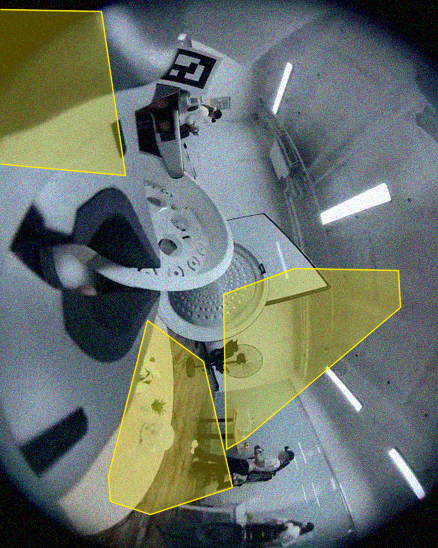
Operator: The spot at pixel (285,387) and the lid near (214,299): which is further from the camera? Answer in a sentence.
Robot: Comparing the lid near (214,299) and the spot at pixel (285,387), the more distant object is the spot at pixel (285,387).
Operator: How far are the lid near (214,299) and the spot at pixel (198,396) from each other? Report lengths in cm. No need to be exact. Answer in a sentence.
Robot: Taking depth into account, the lid near (214,299) and the spot at pixel (198,396) are 309 cm apart.
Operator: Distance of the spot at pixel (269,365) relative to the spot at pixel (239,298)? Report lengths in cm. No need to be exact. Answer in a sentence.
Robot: The distance of the spot at pixel (239,298) from the spot at pixel (269,365) is about 416 cm.
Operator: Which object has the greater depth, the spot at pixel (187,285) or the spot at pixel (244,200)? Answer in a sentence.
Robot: Of the spot at pixel (187,285) and the spot at pixel (244,200), the more distant from the viewpoint is the spot at pixel (244,200).
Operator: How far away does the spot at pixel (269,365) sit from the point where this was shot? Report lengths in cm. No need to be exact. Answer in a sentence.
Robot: The depth of the spot at pixel (269,365) is 327 cm.
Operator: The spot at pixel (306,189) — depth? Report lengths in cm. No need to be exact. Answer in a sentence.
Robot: From the lens, the spot at pixel (306,189) is about 220 cm away.
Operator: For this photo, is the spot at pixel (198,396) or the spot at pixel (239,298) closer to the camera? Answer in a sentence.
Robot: Of the spot at pixel (198,396) and the spot at pixel (239,298), the camera is closer to the spot at pixel (239,298).
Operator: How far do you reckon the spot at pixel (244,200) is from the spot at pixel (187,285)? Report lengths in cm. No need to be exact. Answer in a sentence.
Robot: Going straight from the spot at pixel (244,200) to the spot at pixel (187,285) covers 340 cm.
